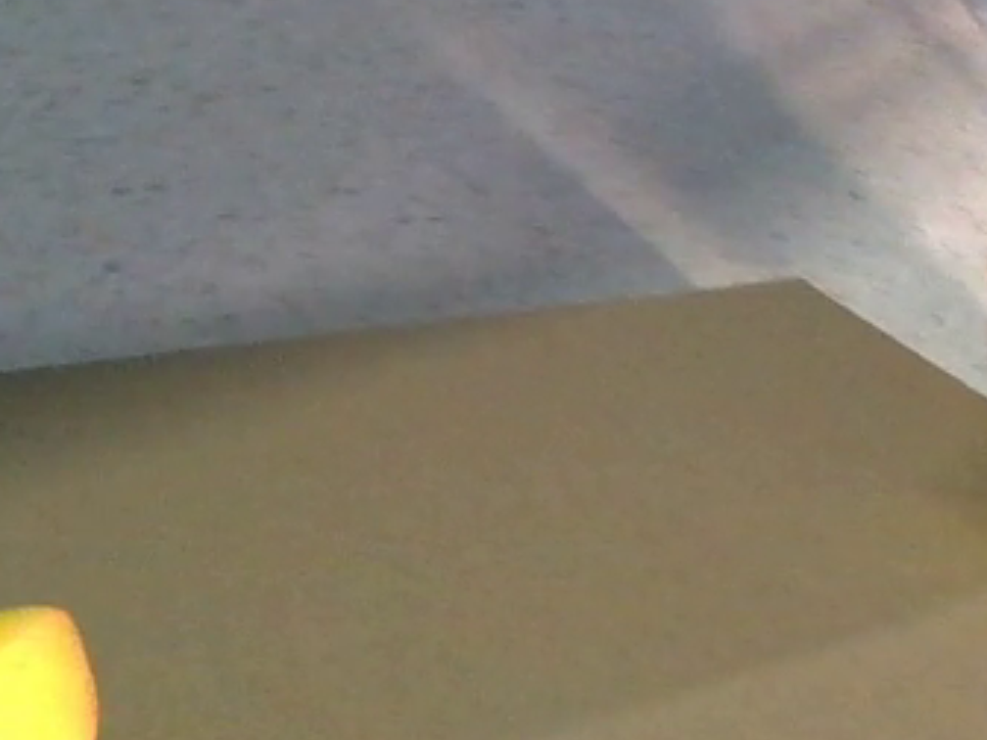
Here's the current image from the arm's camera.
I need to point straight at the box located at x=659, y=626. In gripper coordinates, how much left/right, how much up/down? 0.1 centimeters right / 9.7 centimeters down
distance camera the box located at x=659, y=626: 22.9 centimeters
